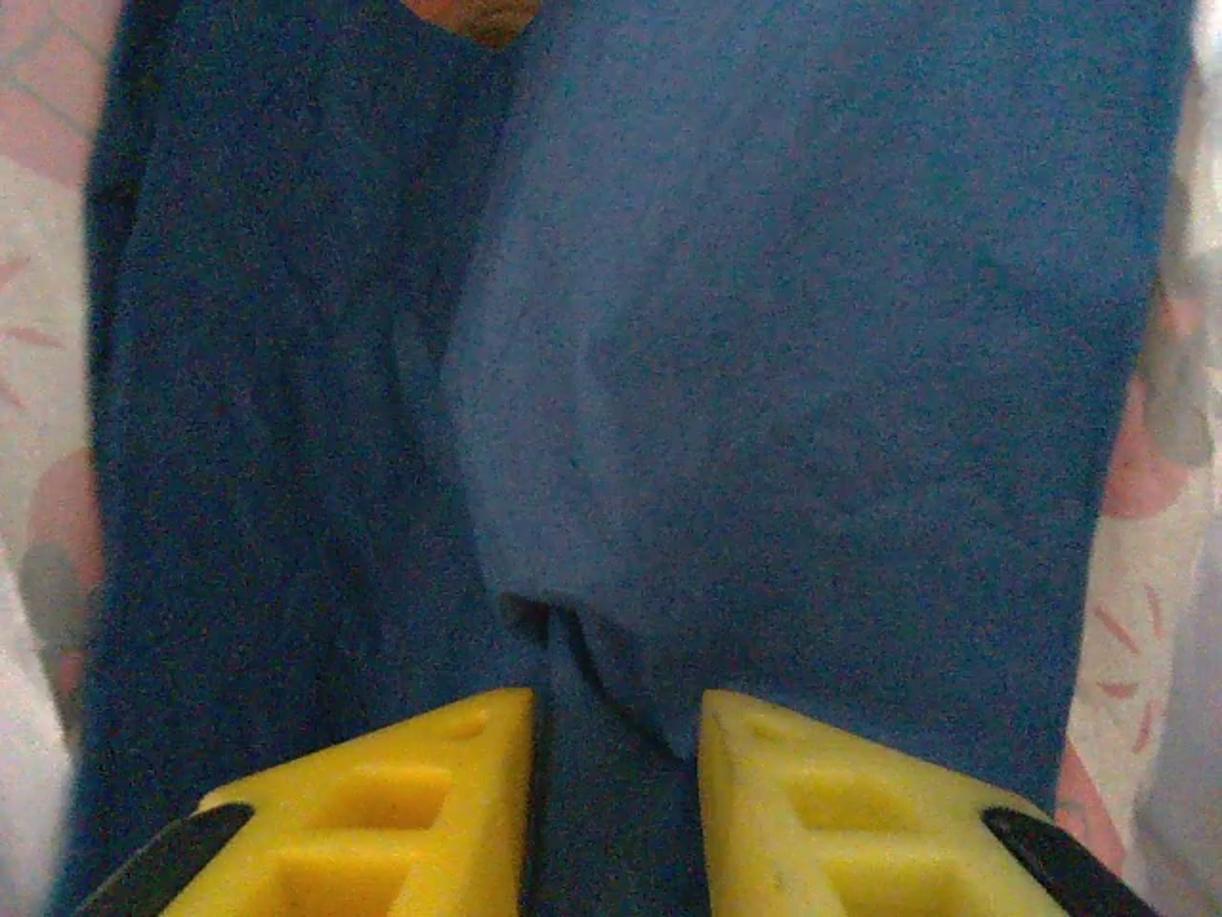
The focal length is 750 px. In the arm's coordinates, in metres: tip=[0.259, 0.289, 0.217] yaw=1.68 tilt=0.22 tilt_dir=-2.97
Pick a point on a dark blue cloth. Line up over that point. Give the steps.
Dark blue cloth: at (764, 342)
Going straight down, the gripper lands at: (618, 724)
Gap right in the image ≈ 0.020 m
Gap up in the image ≈ 0.046 m
Image right, in the arm's axes = (cos(yaw), sin(yaw)) = (cos(1.68), sin(1.68)) = (-0.109, 0.994)
Image up, in the arm's axes = (-sin(yaw), cos(yaw)) = (-0.994, -0.109)
Move = gap right · image right + gap up · image up = 0.020 · (-0.109, 0.994) + 0.046 · (-0.994, -0.109) = (-0.048, 0.015) m
Goal = tip + move = (0.259, 0.289) + (-0.048, 0.015) = (0.211, 0.304) m
Length of the move = √((-0.048)² + 0.015²) = 0.050 m
Lined up before moving (within 0.02 m)? 0.050 ≥ 0.02, so no
